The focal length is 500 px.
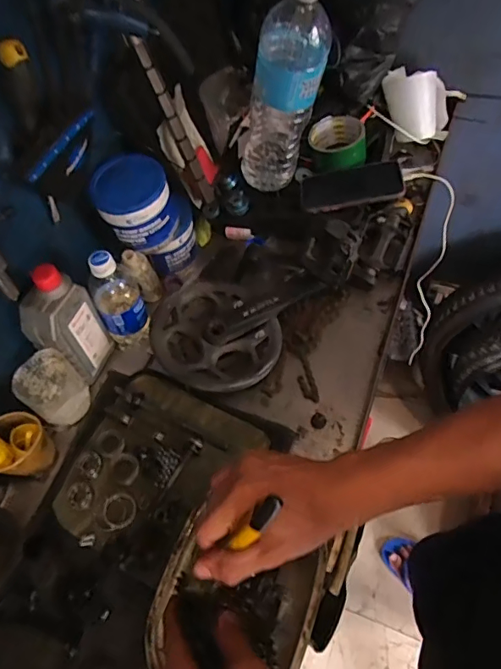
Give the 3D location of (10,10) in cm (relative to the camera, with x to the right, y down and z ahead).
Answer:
(-22.8, -30.8, 45.8)

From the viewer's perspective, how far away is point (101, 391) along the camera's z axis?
68.9 centimetres

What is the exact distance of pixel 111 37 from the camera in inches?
21.50

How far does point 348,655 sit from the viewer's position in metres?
1.200

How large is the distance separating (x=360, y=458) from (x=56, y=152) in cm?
44.4

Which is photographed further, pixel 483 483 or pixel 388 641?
pixel 388 641

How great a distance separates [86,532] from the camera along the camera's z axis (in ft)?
1.927

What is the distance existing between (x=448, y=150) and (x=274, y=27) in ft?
1.614

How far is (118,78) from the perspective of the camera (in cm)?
61.9

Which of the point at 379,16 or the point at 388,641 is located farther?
the point at 388,641

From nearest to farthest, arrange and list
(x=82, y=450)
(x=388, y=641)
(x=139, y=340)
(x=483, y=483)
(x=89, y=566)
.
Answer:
(x=483, y=483) → (x=89, y=566) → (x=82, y=450) → (x=139, y=340) → (x=388, y=641)

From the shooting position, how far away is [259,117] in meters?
0.718

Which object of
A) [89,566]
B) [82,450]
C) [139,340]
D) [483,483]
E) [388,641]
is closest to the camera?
[483,483]

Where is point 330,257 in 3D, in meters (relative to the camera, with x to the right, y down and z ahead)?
(0.114, -0.111, 0.711)

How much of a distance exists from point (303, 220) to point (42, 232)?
14.76 inches

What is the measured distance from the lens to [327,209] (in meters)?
0.745

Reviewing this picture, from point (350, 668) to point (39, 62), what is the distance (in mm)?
1343

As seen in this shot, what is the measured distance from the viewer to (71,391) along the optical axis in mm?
628

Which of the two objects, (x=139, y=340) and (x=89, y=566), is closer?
(x=89, y=566)

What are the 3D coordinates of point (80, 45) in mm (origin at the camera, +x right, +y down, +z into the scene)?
(-182, -310, 520)

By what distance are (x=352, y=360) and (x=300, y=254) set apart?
184 mm

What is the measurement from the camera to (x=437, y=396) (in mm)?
1376
